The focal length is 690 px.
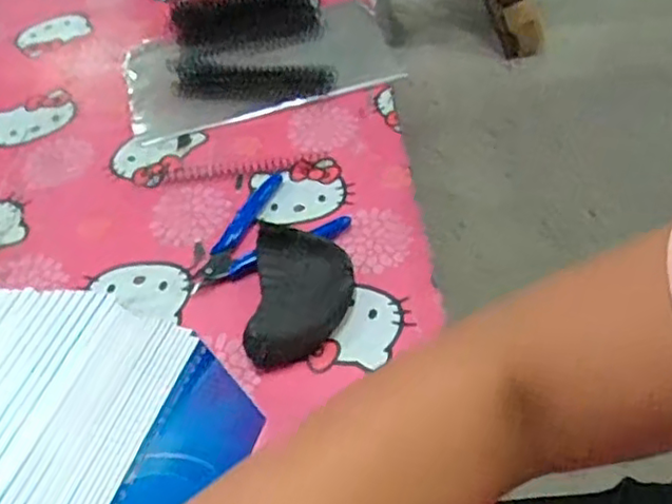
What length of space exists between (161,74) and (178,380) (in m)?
0.40

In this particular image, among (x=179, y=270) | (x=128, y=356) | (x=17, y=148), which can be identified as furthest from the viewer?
(x=17, y=148)

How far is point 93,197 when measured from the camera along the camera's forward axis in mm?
589

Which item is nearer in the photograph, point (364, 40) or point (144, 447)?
point (144, 447)

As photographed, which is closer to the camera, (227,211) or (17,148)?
(227,211)

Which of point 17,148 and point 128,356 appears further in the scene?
point 17,148

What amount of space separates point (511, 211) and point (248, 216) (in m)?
1.20

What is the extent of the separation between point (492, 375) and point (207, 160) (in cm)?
39.4

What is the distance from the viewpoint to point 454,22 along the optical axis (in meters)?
2.27

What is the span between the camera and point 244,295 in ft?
1.59

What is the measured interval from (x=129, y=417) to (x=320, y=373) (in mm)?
130

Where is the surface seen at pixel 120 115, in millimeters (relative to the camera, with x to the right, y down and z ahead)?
(-201, -129, 668)

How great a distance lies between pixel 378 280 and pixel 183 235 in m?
0.16

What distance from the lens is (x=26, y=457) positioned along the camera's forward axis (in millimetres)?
348

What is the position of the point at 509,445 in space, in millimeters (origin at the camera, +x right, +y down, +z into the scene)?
(70, 78, 273)

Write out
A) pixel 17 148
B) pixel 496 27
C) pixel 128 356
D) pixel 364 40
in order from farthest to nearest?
pixel 496 27
pixel 364 40
pixel 17 148
pixel 128 356

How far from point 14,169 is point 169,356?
0.35m

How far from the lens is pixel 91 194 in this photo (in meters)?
0.59

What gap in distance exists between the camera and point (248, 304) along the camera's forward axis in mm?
481

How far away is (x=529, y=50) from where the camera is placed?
2209 mm

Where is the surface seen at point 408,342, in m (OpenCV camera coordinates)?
(0.048, 0.060, 0.454)

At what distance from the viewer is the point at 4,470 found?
1.127ft

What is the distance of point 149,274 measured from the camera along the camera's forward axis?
0.53m
